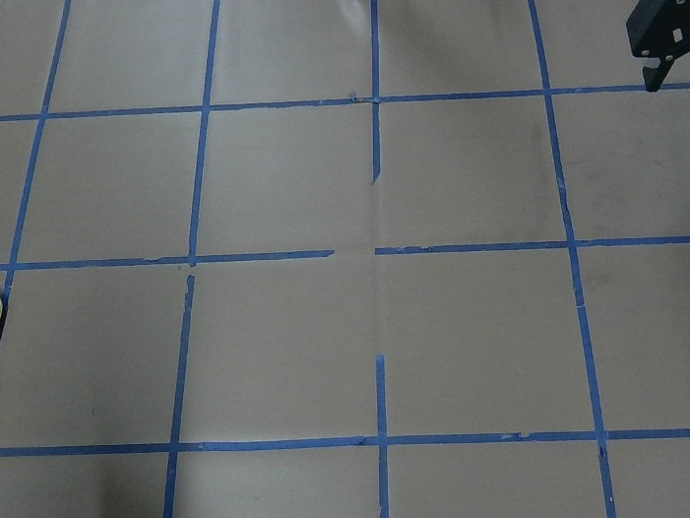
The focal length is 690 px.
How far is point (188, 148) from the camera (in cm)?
96.5
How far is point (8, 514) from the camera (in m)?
0.773
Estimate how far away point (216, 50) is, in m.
1.035
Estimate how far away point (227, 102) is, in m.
0.992
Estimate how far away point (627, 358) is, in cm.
80.9
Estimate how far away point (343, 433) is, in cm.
79.3
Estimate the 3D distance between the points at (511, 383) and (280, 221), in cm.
36.0
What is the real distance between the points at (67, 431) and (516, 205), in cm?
61.9
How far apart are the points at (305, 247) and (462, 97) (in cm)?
31.6
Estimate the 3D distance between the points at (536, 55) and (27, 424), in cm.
83.5
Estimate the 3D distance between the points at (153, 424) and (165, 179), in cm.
33.6
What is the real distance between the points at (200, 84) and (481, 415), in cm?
61.5
